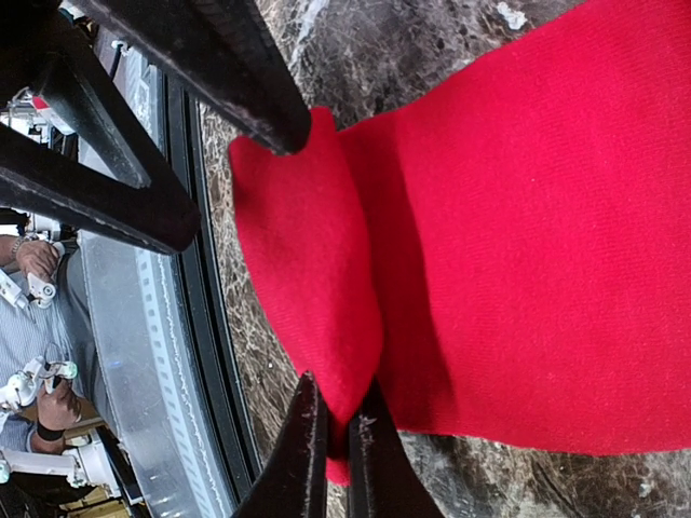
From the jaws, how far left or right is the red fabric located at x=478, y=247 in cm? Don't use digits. Right by three centimetres.
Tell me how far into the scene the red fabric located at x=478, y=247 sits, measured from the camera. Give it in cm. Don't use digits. Seven centimetres.
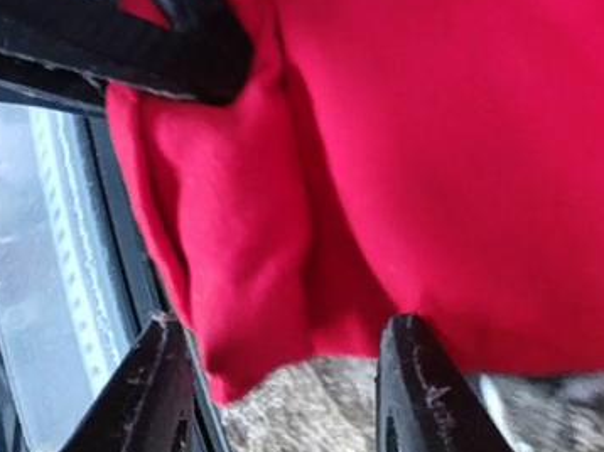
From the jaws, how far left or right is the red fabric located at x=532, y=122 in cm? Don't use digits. Right by three centimetres.
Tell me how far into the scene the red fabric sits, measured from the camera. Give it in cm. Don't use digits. Six centimetres.
